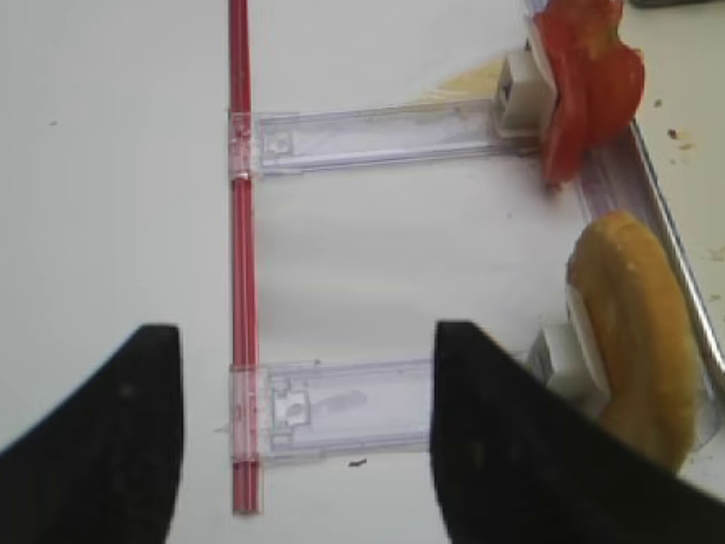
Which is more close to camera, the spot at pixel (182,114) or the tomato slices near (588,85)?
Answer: The tomato slices near (588,85)
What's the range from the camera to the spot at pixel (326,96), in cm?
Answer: 41.6 cm
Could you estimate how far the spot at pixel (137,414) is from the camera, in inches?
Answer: 3.6 in
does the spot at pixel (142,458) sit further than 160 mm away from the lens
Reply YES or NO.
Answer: NO
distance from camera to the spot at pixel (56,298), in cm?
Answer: 36.4 cm
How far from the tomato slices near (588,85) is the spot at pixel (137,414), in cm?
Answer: 30.9 cm
